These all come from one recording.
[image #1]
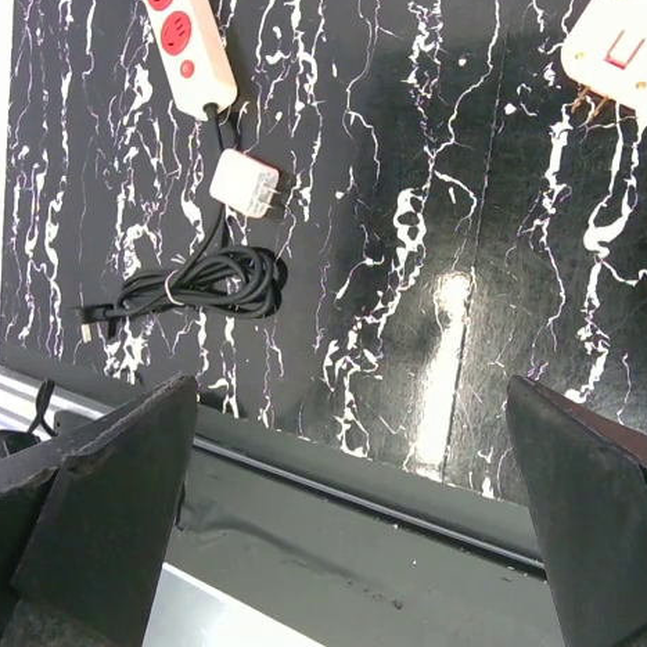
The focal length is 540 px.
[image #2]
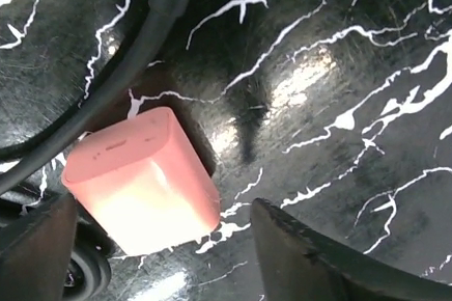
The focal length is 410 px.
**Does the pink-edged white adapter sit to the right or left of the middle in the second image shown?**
left

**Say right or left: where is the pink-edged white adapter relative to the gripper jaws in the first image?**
right

